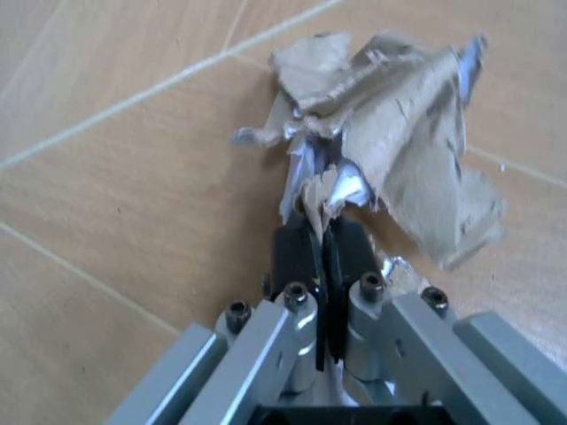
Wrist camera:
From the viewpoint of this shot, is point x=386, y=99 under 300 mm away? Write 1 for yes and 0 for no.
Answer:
1
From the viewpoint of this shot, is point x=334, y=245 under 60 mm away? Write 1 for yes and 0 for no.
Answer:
0
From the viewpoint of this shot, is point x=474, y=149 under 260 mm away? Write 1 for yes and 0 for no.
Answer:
1
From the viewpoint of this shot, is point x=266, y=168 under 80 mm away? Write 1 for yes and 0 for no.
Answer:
0
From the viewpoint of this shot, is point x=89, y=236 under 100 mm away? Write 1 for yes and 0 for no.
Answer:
0
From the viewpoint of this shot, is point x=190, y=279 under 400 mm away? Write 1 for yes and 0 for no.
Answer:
1
